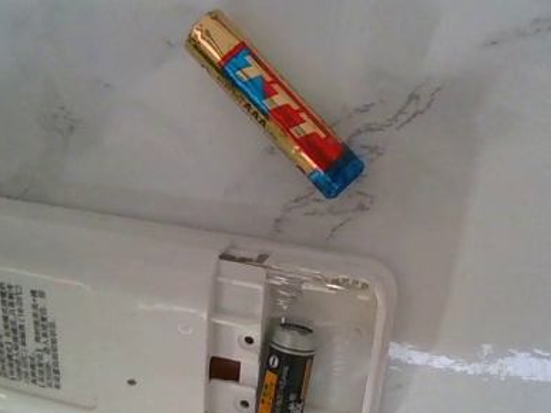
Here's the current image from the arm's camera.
how long the coppery battery at pixel column 215, row 42 in real life
Use centimetres. No need to be exact. Answer in JSON.
Answer:
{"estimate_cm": 4}
